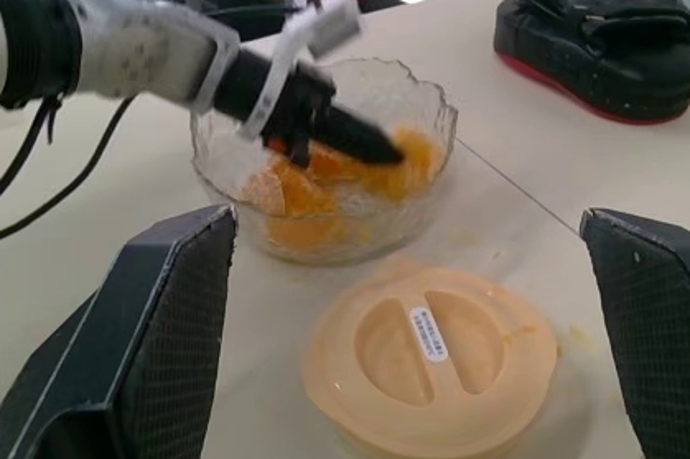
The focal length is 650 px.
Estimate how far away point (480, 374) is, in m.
0.346
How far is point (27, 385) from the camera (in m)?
0.061
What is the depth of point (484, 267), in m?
0.432
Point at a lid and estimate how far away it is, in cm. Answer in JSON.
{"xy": [430, 362], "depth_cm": 34.1}
